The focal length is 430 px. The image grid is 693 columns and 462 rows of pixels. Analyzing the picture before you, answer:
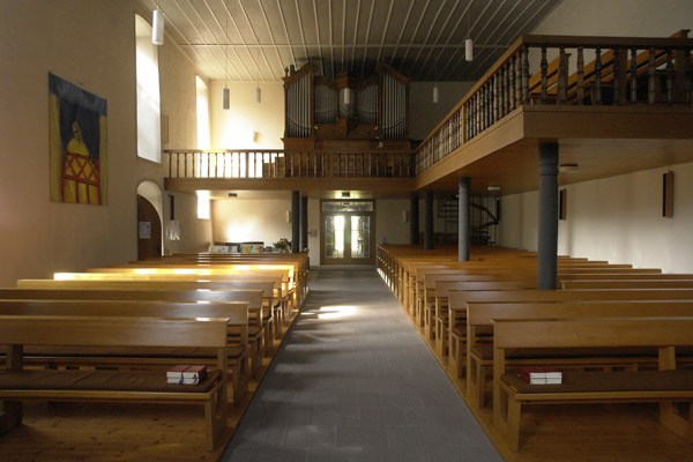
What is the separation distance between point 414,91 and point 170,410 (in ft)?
48.1

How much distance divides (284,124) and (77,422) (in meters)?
13.0

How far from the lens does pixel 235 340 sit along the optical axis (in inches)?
171

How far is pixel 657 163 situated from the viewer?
653cm

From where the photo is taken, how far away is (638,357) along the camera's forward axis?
11.7 ft

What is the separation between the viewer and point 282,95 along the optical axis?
51.9ft

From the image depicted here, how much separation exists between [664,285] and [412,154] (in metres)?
7.56

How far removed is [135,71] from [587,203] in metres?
10.4

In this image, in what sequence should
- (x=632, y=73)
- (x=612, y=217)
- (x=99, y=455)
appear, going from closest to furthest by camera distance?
1. (x=99, y=455)
2. (x=632, y=73)
3. (x=612, y=217)

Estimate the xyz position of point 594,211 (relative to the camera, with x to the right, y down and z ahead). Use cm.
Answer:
(524, -40, 902)

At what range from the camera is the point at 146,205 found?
437 inches

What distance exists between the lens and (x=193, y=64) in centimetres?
1366

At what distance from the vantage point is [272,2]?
406 inches

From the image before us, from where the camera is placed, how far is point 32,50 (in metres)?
6.24

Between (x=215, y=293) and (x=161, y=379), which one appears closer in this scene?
(x=161, y=379)

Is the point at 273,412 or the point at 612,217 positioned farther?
the point at 612,217

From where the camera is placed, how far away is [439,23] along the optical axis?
11.4 meters

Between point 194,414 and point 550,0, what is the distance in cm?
1135

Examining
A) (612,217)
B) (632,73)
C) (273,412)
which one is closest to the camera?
(273,412)

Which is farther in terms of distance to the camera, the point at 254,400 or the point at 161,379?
the point at 254,400

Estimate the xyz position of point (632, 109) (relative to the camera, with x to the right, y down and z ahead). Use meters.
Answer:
(2.83, -1.20, 4.21)

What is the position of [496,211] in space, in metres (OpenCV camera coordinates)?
(5.34, -0.68, 15.20)

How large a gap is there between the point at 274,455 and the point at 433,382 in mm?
1941
